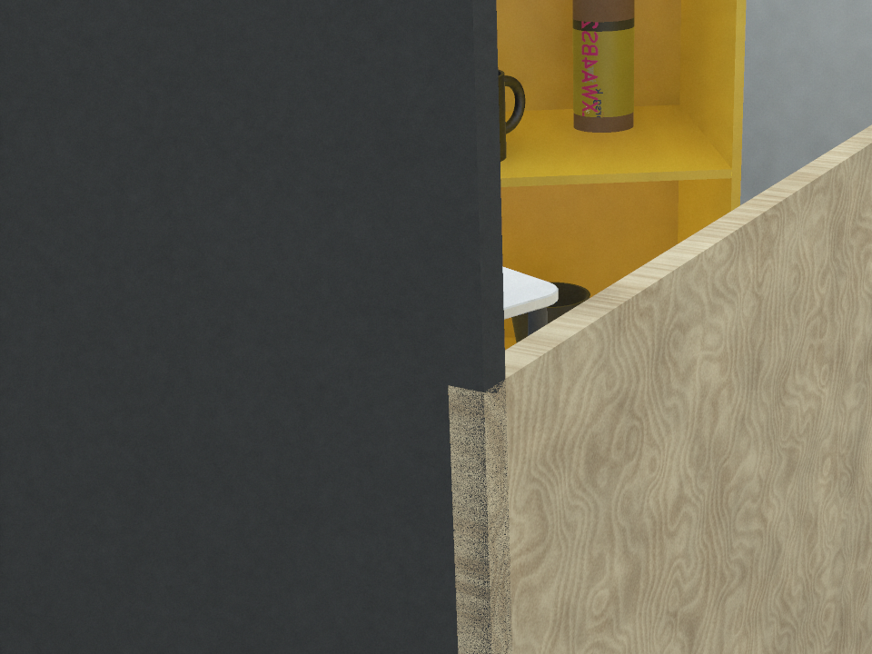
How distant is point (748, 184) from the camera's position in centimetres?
406.5

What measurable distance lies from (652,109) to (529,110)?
0.13 m

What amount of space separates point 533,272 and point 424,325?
3.065 ft

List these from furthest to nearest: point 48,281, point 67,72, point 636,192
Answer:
1. point 636,192
2. point 48,281
3. point 67,72

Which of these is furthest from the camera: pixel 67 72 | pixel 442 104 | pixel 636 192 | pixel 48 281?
pixel 636 192

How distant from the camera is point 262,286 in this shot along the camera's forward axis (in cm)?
77.9

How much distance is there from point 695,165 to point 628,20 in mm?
192

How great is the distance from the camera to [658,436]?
90.8 cm

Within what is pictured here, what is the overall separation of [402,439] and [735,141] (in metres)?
0.66

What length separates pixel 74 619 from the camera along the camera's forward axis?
948mm

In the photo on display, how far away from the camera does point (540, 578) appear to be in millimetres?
803

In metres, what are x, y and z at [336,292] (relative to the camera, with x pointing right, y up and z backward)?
(-0.049, 0.017, -0.753)

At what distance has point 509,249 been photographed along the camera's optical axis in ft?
5.40

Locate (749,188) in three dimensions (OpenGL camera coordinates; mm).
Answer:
(832, 367, -4068)

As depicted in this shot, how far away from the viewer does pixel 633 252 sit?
1.65 meters

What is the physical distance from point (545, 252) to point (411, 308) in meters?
0.93

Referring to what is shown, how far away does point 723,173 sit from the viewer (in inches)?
52.30

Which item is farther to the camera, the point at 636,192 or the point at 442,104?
the point at 636,192

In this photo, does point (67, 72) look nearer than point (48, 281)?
Yes

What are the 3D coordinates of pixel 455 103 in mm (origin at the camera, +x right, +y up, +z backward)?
(9, 99, -682)

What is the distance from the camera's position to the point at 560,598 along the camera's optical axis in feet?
2.71

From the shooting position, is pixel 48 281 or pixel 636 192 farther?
pixel 636 192

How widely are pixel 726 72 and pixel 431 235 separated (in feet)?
2.29
